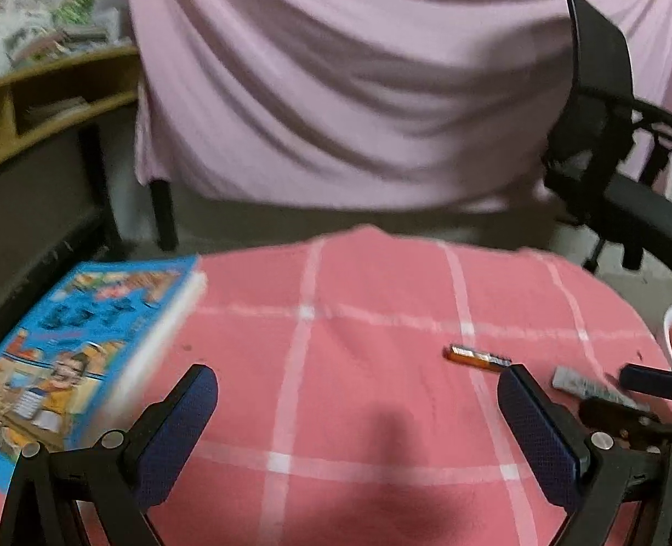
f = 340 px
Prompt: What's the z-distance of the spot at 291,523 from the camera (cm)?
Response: 10.2 centimeters

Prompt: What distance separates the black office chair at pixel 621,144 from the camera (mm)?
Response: 404 millimeters

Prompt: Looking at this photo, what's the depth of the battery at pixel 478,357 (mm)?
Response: 178 millimeters

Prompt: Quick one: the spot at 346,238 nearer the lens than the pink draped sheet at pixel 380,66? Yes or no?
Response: yes

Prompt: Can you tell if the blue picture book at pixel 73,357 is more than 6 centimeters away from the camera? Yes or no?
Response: yes

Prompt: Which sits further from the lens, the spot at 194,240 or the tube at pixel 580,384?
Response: the spot at 194,240

